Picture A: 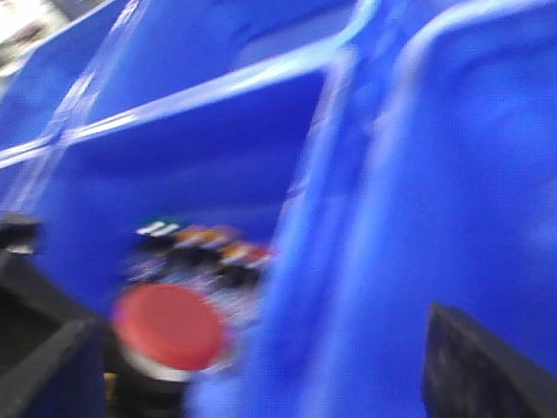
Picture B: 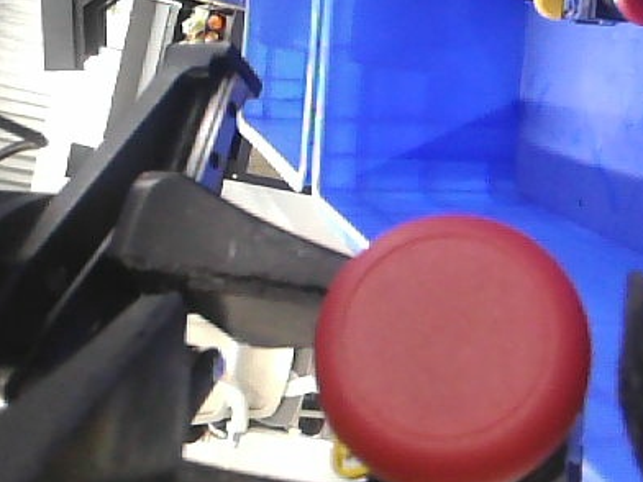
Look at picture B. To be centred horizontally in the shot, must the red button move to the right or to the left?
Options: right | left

left

